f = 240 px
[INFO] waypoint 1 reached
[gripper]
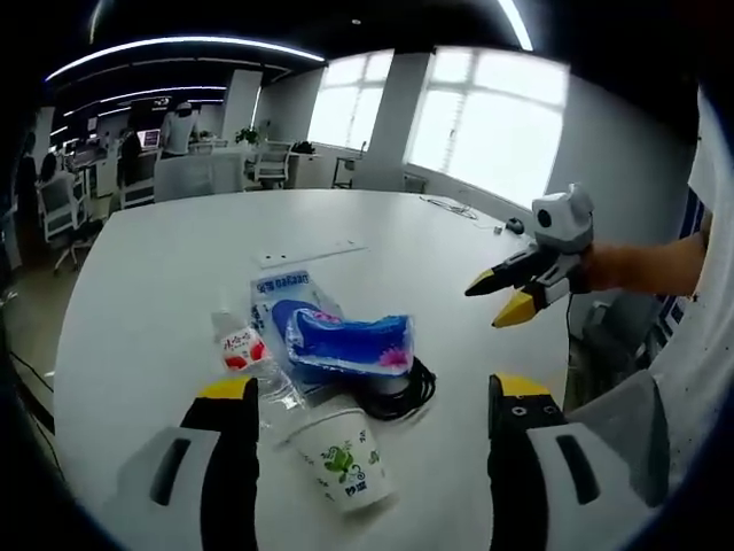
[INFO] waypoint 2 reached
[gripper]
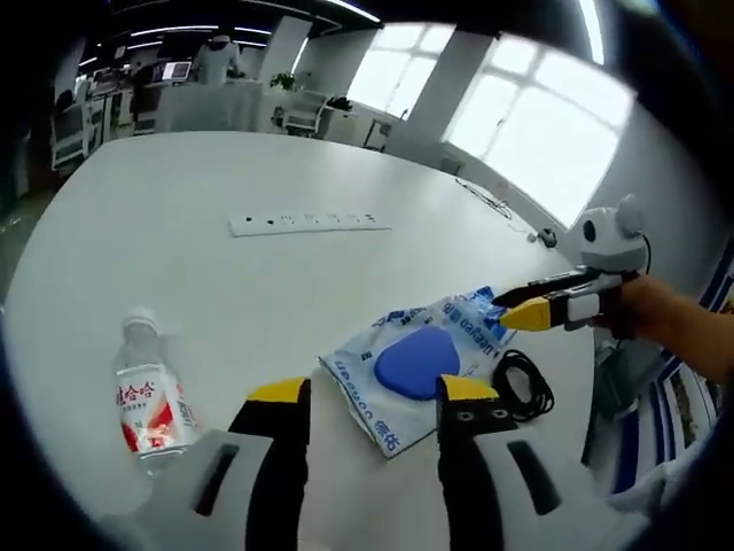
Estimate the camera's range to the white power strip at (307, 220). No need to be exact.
14 inches

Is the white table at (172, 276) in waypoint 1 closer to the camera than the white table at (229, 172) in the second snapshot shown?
Yes

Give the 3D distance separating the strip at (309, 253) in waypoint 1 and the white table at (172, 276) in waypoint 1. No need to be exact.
12 inches

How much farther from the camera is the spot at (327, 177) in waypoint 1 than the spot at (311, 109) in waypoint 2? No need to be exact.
37 inches

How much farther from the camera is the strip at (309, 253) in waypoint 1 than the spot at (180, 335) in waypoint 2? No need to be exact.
14 inches

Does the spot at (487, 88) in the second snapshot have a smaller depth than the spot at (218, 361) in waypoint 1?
No

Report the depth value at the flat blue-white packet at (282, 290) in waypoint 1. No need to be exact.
14 inches

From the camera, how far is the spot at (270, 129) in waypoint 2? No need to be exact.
97 inches

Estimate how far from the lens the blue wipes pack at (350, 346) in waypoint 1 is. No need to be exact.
10 inches

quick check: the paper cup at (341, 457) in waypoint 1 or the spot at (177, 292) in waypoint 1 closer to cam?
The paper cup at (341, 457) in waypoint 1

